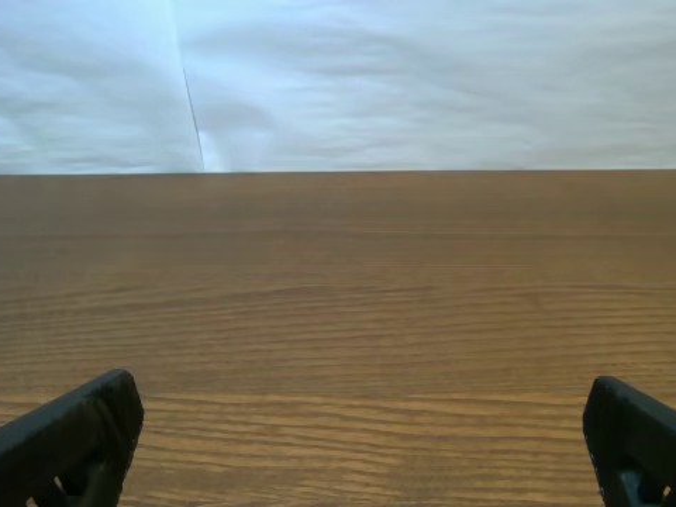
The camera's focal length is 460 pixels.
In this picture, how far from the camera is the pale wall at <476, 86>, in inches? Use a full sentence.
The estimated depth of the pale wall at <476, 86> from the camera is 22.3in.
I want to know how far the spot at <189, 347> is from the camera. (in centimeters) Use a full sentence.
Along the camera's viewing axis, the spot at <189, 347> is 36.2cm out.
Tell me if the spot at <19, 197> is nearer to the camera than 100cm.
Yep
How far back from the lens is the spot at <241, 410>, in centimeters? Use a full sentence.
The spot at <241, 410> sits 30.6cm from the camera.
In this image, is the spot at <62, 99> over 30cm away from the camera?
Yep
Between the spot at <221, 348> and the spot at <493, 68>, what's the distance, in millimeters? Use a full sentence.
Between the spot at <221, 348> and the spot at <493, 68>, the distance is 452mm.
